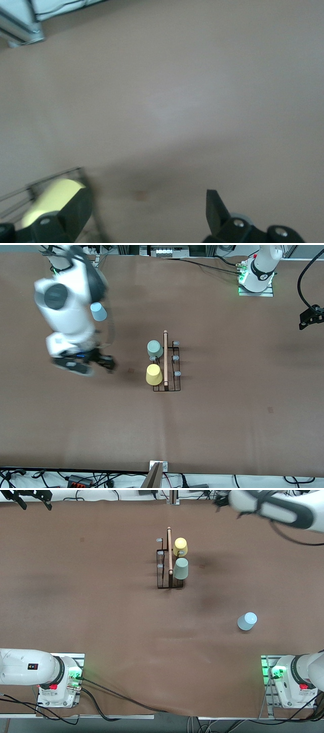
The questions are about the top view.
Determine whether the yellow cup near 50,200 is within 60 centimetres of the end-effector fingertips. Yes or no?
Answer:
Yes.
